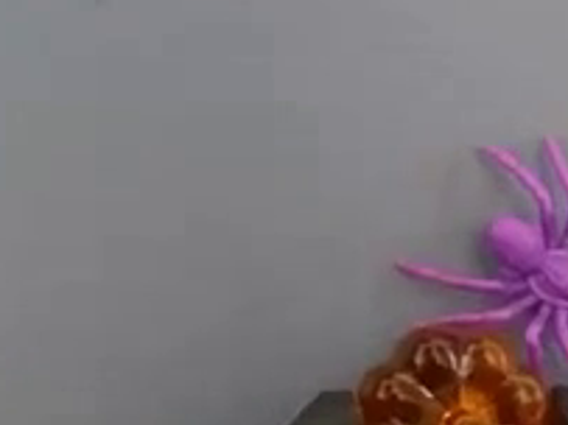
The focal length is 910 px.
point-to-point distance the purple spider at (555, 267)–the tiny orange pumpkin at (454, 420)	23 mm
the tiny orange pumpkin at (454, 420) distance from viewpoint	98 mm
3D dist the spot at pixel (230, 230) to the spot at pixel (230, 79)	19 mm
